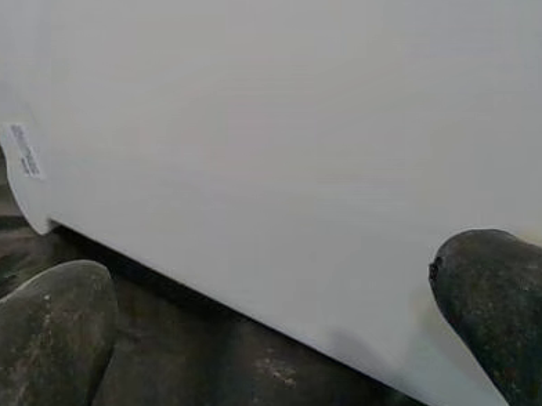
By my estimate, point column 533, row 366 is 7.8 cm from the camera.
The small label at column 25, row 152 has a depth from the camera of 31.6 cm.
Point column 534, row 211 lies at roughly 12.0 cm from the camera.
Point column 230, row 308 lies at roughly 24.7 cm from the camera.
Weighing point column 129, row 260 against point column 510, row 141 for camera distance, the nearer is point column 510, row 141.
Of point column 3, row 130 and point column 210, row 379, the lower depth value goes to point column 210, row 379.
